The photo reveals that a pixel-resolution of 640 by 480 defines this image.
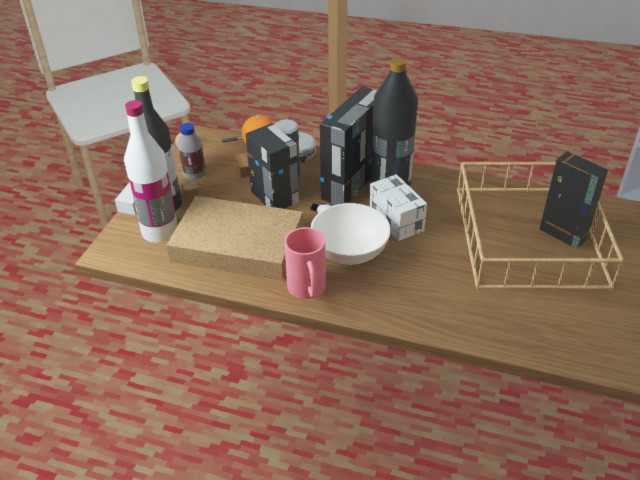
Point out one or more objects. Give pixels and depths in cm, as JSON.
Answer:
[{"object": "bottle", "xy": [191, 153], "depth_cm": 160.0}]

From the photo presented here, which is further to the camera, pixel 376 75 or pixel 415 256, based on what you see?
pixel 376 75

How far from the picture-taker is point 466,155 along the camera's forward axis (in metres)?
3.208

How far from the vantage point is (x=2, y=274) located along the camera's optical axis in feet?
8.819

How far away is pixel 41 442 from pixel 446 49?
284.7cm

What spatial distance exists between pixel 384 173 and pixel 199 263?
1.406 ft

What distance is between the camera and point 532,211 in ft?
5.078

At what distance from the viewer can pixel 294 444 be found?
2.138m

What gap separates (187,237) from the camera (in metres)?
1.430

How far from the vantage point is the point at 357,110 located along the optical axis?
149.2 cm

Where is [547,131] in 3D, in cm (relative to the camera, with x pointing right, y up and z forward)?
(104.1, 49.6, 334.0)

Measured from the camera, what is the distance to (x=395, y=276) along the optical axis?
55.42 inches

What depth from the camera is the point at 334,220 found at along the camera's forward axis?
1.488m

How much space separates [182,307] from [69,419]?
53.6 cm

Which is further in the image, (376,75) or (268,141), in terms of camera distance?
(376,75)

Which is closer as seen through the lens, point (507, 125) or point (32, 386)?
point (32, 386)

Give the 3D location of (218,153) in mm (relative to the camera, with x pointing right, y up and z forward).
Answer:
(-239, 204, 1722)

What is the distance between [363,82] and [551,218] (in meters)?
2.363
